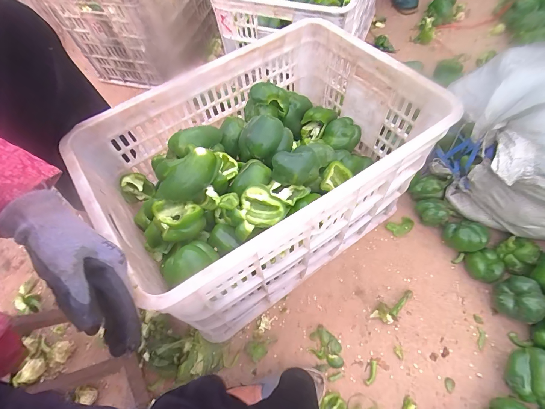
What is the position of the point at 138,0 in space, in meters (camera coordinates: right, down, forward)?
(-0.361, -0.552, 0.787)

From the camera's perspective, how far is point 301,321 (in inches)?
22.76

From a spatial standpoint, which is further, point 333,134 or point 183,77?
point 333,134

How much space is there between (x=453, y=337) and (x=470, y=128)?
1.283ft

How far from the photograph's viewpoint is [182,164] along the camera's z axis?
17.47 inches

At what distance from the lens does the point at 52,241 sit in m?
0.251

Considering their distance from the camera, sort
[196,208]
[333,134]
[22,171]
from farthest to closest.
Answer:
[333,134] → [196,208] → [22,171]

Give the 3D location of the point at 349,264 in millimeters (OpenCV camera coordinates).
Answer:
(166, 128, 628)

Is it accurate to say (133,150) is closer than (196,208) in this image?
No

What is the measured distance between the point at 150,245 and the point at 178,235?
0.092 meters

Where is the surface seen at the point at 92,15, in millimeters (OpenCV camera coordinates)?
(-503, -527, 815)

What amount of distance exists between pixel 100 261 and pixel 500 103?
63.8 cm

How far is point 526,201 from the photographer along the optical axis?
1.603 ft

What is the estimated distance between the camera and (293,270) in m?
0.495

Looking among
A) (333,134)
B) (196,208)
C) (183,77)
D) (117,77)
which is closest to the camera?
(196,208)

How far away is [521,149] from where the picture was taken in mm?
444

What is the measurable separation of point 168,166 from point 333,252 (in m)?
0.369

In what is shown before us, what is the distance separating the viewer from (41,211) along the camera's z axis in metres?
0.261

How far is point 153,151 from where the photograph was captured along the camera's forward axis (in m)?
0.585

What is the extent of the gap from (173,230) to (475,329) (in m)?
0.579

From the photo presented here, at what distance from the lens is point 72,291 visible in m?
0.242

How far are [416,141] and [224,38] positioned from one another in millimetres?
636

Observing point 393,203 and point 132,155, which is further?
point 393,203
